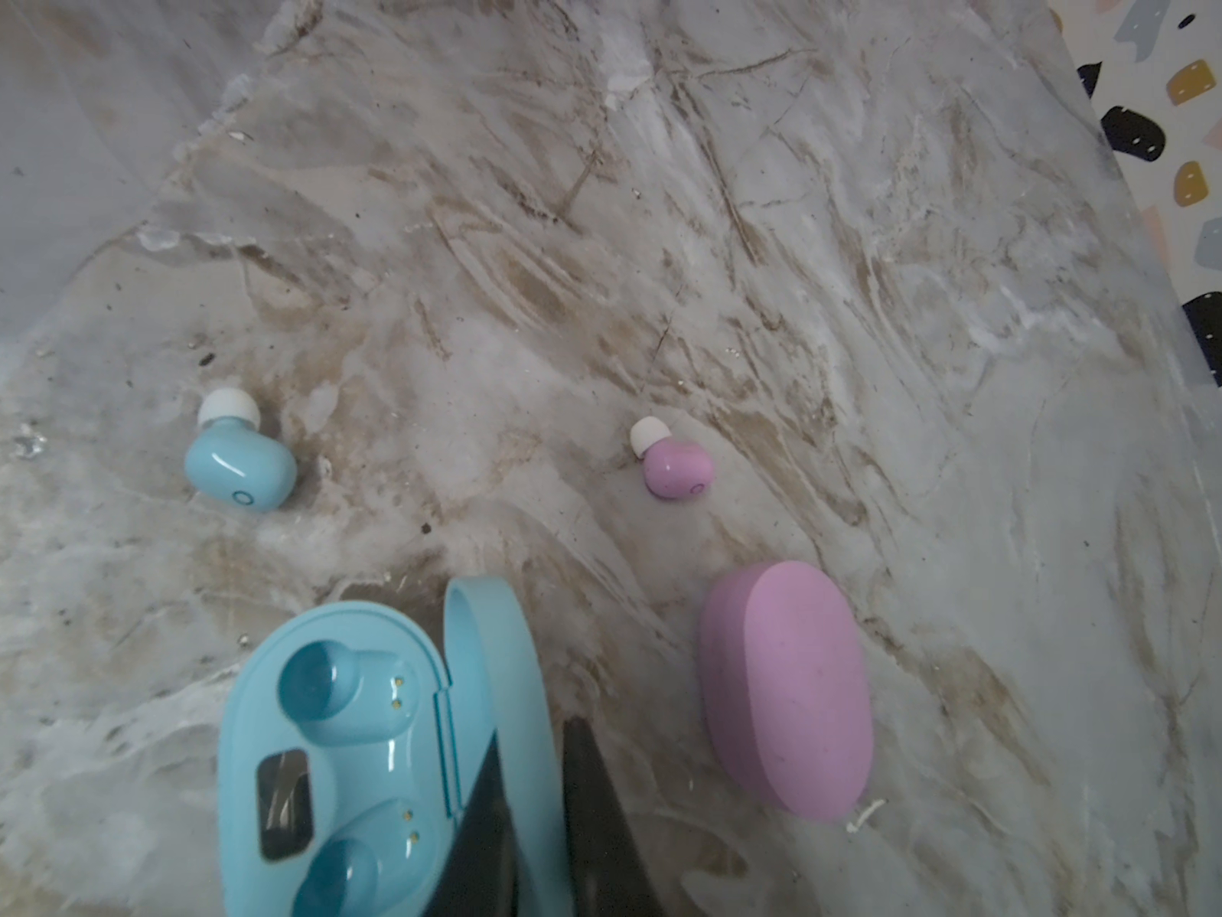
Question: If a lid made to fit the pink charging case seen at x=780, y=661 were put over the blue earbud seen at x=240, y=467, would it be too small?
Answer: No

Question: Would nudging the camera leftward bring the blue earbud seen at x=240, y=467 closer to the middle of the view?
Answer: Yes

Question: Would it be wrong to say the light blue charging case seen at x=347, y=690 is in the left half of the picture?
Answer: No

